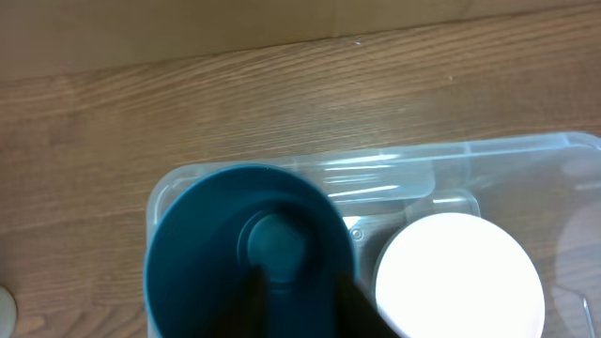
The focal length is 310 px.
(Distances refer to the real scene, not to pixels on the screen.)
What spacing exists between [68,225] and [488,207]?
1.407 ft

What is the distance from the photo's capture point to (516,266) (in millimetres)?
228

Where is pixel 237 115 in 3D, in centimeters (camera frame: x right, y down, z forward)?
(-7.0, -5.9, 32.9)

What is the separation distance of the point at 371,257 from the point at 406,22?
0.251 meters

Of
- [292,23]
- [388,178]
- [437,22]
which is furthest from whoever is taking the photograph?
[437,22]

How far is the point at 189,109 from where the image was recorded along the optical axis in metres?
0.332

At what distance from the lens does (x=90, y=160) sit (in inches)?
12.80

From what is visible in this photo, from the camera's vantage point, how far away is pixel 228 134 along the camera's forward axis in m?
0.325

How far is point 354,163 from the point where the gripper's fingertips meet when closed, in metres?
0.095

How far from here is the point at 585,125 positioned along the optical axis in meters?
0.313

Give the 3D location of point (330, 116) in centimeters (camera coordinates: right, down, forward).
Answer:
(3.0, -5.7, 32.5)

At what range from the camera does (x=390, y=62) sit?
334mm

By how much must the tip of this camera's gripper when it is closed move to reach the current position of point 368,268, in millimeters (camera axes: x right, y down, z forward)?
(66, 61, 198)

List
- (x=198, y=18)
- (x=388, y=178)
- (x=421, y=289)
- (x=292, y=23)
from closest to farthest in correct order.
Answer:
(x=388, y=178), (x=421, y=289), (x=198, y=18), (x=292, y=23)

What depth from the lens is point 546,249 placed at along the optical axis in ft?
0.955

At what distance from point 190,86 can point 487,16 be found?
34.0 centimetres

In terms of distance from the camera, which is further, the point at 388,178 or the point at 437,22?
the point at 437,22

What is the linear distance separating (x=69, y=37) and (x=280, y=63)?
0.199 metres

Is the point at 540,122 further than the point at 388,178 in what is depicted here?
Yes

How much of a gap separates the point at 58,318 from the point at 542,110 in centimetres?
53.5

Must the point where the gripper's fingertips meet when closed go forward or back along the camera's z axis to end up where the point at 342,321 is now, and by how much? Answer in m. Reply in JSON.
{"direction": "back", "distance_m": 0.021}

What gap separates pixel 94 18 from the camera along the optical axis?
10.14 inches

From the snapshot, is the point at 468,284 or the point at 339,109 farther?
the point at 339,109

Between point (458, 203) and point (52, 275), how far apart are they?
1.359 feet

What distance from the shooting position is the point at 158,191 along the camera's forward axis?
176mm

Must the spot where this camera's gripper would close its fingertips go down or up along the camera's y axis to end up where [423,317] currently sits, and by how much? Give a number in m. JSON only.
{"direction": "down", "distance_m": 0.077}

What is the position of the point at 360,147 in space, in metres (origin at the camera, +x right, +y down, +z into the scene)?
(0.061, -0.023, 0.319)
